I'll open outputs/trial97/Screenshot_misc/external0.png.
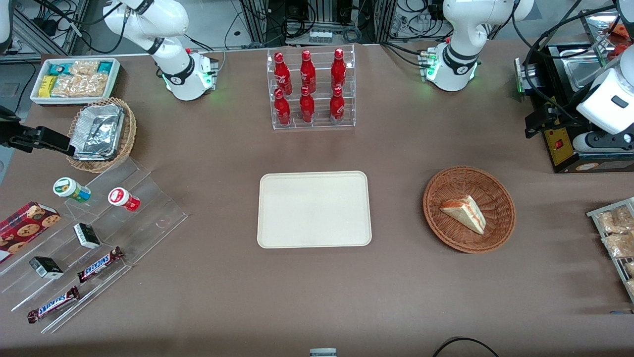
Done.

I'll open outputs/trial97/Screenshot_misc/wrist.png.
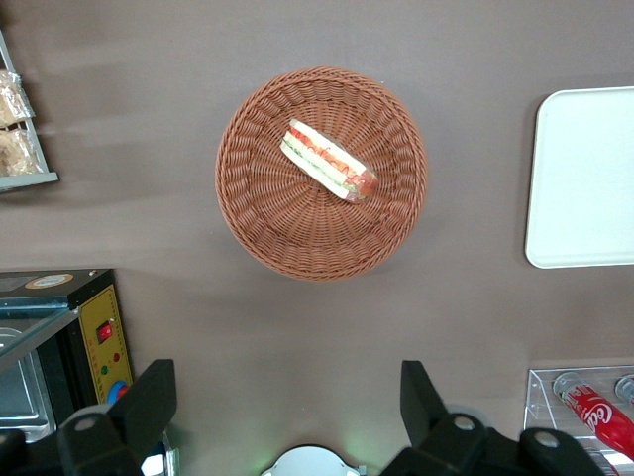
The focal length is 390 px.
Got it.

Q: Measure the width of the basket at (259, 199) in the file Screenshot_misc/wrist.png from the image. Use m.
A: 0.293
